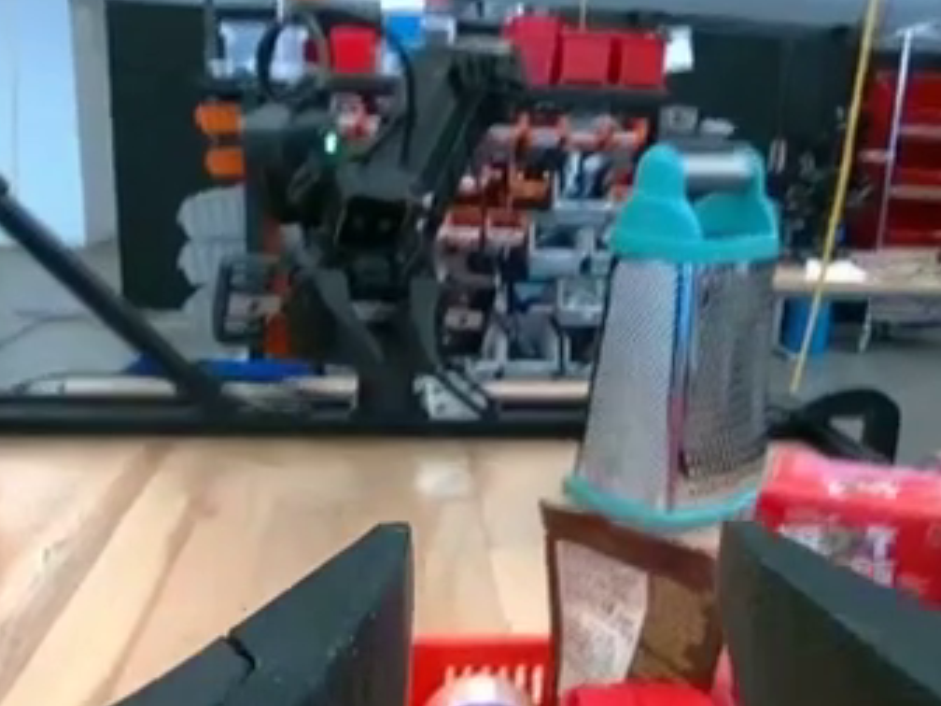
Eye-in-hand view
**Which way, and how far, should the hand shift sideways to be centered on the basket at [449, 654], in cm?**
left by 2.0 cm

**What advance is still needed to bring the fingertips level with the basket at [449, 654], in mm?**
around 203 mm

